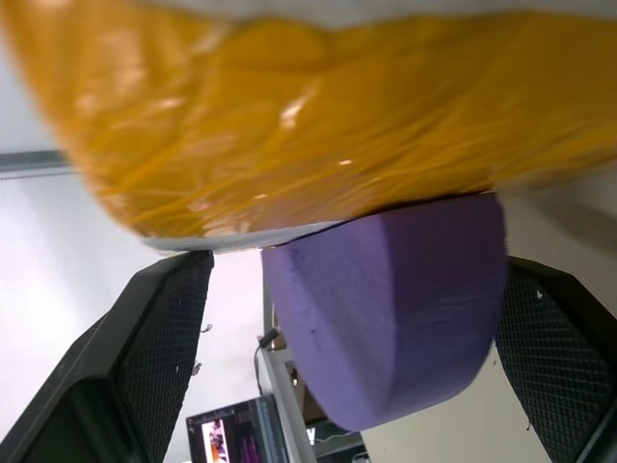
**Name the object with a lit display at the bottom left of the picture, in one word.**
Screen

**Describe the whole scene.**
Two dark gripper fingers with textured inner faces sit on either side of a purple block. A shiny orange-yellow wrapped item fills the top of the view. The background is tilted, with pale surfaces and a lit screen.

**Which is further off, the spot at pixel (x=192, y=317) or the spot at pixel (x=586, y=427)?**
Between the spot at pixel (x=192, y=317) and the spot at pixel (x=586, y=427), the one lying at greater depth is the spot at pixel (x=192, y=317).

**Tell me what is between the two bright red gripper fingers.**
The gripper fingers are black rather than red, and a purple block is between them.

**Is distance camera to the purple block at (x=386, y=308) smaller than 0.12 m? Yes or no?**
yes

